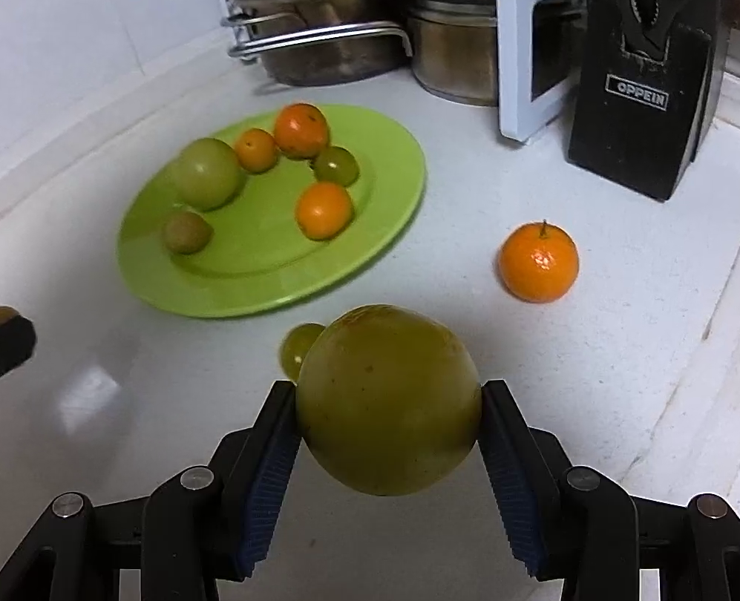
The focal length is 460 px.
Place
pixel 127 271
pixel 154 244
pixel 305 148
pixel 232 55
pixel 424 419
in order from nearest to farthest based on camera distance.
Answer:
pixel 424 419 → pixel 127 271 → pixel 154 244 → pixel 305 148 → pixel 232 55

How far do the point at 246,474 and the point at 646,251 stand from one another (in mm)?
248

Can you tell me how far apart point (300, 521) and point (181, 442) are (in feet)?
0.24

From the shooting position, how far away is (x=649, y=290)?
0.712 feet

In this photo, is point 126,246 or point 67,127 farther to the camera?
point 67,127

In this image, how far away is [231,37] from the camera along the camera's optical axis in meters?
0.49

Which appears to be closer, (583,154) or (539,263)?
(539,263)

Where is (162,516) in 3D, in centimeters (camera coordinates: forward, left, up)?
(6.8, 3.6, -3.8)

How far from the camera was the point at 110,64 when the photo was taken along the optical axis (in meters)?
0.42

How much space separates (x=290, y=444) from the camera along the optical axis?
10.9cm

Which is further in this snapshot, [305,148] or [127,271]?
[305,148]

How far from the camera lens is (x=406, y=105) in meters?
0.38

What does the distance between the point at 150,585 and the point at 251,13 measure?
1.608 feet

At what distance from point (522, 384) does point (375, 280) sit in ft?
0.33

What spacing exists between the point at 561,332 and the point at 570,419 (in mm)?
47

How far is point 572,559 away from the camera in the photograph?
0.204 feet

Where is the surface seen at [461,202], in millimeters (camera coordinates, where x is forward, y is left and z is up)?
(285, -58, 62)

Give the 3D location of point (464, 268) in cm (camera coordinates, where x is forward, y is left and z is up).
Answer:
(24.9, -5.2, 1.8)

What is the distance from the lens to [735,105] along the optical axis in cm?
29.2

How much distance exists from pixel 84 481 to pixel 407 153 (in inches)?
11.13

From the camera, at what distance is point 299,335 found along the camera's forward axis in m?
0.21

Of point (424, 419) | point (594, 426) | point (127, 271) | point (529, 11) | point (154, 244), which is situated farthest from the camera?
point (154, 244)

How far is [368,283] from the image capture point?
0.831 feet
